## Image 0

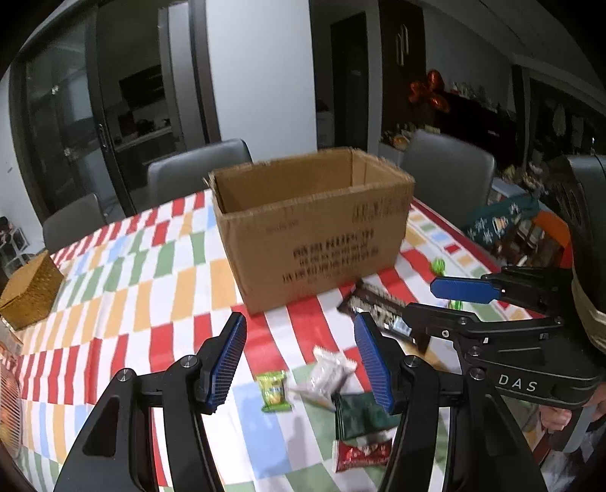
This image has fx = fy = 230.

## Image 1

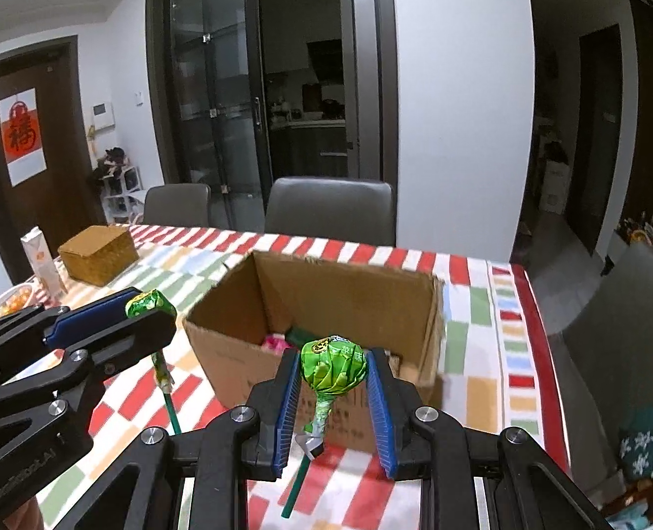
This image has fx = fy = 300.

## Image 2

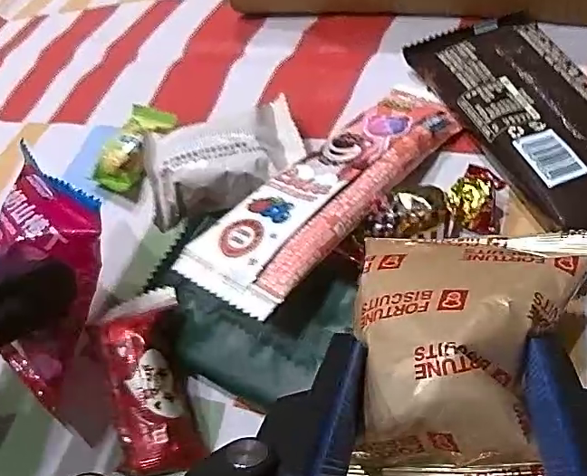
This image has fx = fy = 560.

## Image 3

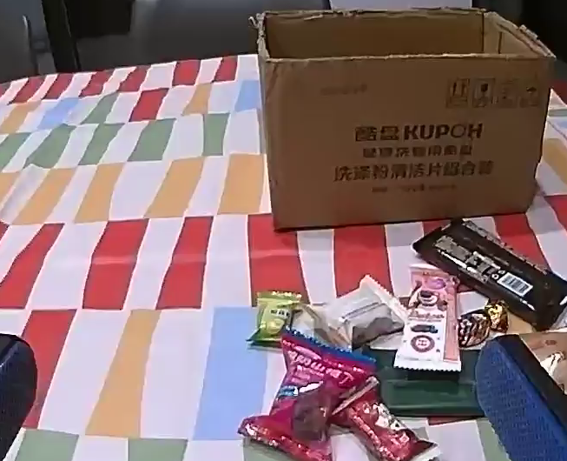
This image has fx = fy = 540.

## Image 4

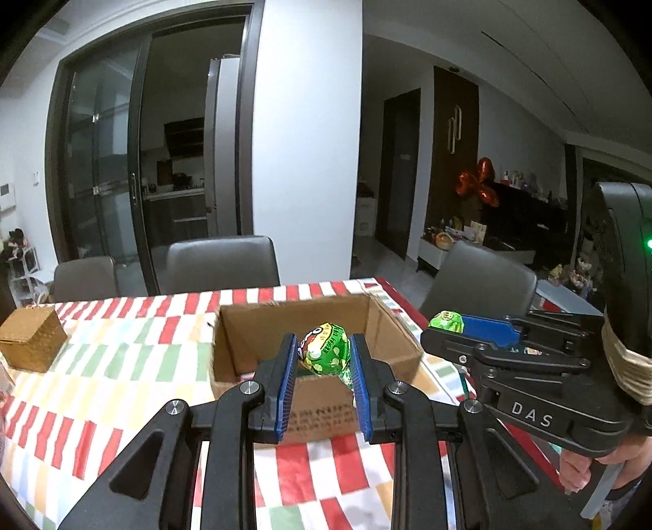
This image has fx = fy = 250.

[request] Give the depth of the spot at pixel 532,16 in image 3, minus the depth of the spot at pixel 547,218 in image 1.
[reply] 0.585m.
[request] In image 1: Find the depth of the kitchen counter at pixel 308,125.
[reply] 3.270m.
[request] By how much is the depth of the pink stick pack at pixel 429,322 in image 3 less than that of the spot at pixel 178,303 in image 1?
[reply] 0.212m.
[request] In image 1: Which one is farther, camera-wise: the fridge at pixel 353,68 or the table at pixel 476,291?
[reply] The fridge.
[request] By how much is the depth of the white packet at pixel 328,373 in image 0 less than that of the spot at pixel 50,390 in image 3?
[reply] 0.114m.
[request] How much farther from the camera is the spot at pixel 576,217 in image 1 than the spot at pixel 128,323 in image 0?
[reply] 2.036m.
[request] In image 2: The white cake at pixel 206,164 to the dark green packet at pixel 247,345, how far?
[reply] 0.067m.
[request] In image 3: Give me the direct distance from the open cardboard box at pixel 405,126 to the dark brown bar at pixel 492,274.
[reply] 0.129m.
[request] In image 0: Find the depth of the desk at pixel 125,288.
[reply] 0.345m.
